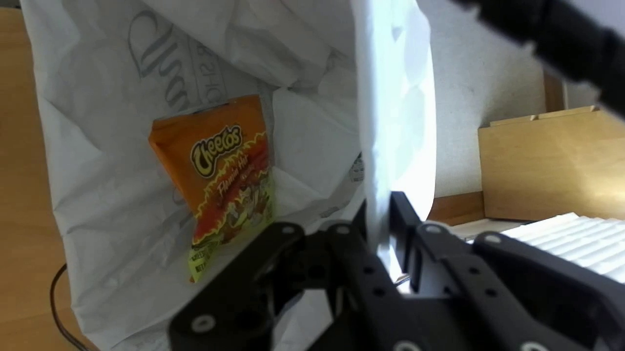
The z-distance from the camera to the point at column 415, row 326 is 7 cm.
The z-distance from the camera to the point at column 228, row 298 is 9 cm.
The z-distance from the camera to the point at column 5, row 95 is 30 cm.
